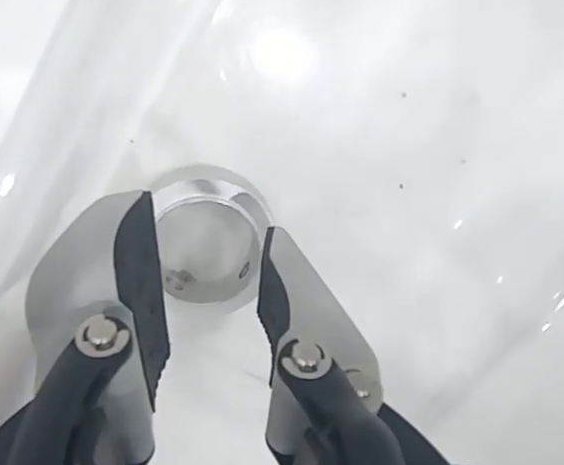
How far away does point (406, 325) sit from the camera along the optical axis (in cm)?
19.6

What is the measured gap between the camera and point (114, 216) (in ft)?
0.382

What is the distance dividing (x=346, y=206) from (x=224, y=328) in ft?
0.205

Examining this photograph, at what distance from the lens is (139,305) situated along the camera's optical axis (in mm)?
104

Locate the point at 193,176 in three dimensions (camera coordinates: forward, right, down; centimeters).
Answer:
(15.3, -2.8, -1.8)

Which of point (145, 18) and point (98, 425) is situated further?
point (145, 18)

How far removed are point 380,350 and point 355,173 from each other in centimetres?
7.3

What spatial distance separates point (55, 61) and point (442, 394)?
192mm

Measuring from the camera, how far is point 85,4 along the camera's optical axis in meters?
0.129

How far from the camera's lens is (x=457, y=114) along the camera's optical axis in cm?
16.8

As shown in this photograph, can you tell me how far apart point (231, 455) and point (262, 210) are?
0.121 m

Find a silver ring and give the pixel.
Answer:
[206, 230]

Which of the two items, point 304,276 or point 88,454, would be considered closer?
point 88,454

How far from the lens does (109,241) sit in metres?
0.106

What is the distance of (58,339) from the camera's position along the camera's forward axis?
9.1 centimetres

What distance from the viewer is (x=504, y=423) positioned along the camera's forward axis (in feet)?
0.731

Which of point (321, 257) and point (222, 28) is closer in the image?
point (222, 28)

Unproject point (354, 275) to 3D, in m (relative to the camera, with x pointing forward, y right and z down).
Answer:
(0.183, 0.026, 0.016)
